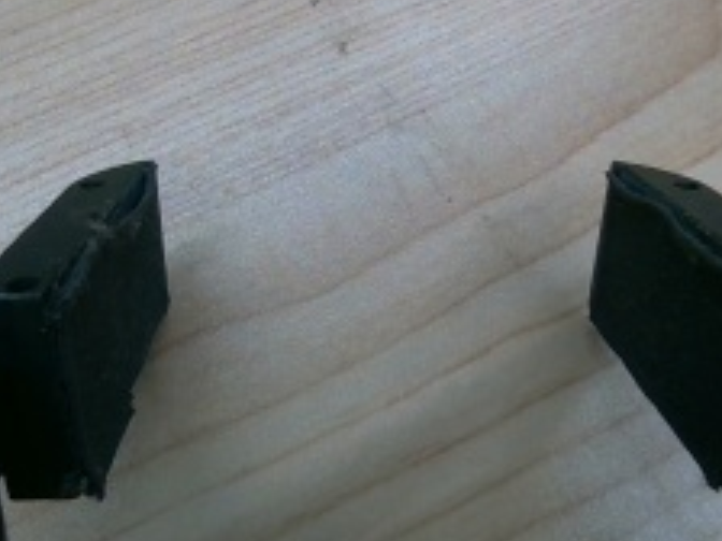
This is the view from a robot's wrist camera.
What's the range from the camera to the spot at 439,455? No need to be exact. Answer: Approx. 10 cm
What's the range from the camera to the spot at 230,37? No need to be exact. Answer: Approx. 12 cm
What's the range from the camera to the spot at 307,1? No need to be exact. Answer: Approx. 12 cm
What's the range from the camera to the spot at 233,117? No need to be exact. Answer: Approx. 11 cm
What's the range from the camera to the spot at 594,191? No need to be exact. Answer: Approx. 12 cm
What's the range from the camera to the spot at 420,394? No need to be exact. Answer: Approx. 10 cm
